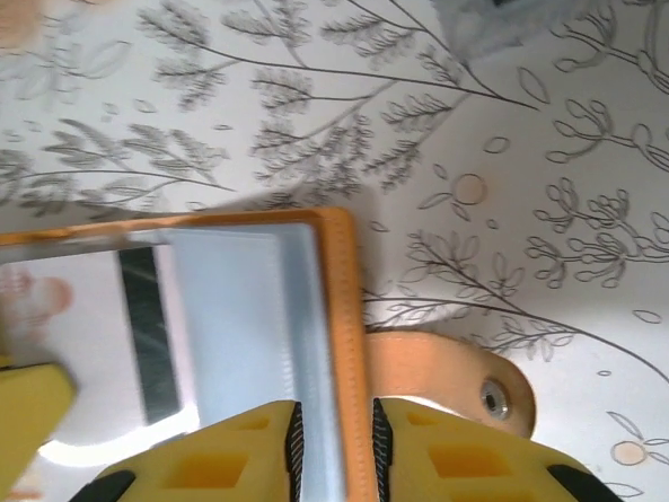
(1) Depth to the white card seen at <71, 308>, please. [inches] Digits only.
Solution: 5.6
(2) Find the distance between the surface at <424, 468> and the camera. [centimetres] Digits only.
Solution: 6.3
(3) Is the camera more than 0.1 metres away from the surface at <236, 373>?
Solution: Yes.
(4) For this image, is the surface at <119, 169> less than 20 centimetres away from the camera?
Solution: Yes.
